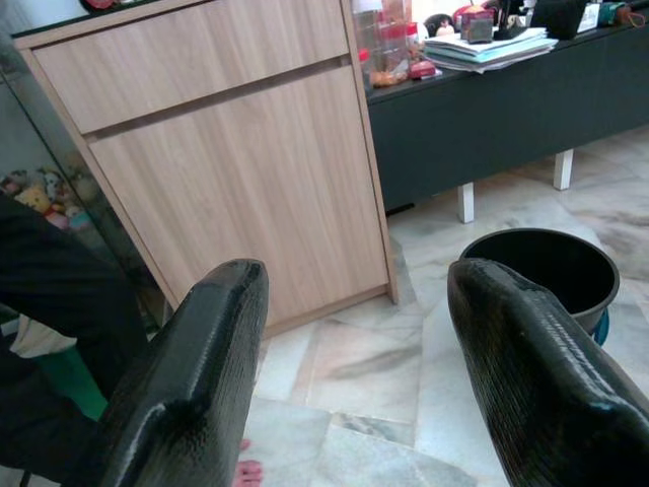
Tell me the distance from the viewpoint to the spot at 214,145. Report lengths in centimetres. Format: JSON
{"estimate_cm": 82.2}

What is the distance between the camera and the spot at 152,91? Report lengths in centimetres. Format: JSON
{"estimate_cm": 74.3}

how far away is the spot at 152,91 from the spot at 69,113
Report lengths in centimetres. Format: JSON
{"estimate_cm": 14.6}

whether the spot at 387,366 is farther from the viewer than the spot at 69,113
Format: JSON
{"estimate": true}

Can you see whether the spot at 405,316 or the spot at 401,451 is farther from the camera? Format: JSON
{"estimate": "spot at 405,316"}

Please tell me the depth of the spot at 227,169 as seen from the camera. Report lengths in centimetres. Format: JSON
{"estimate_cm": 85.3}

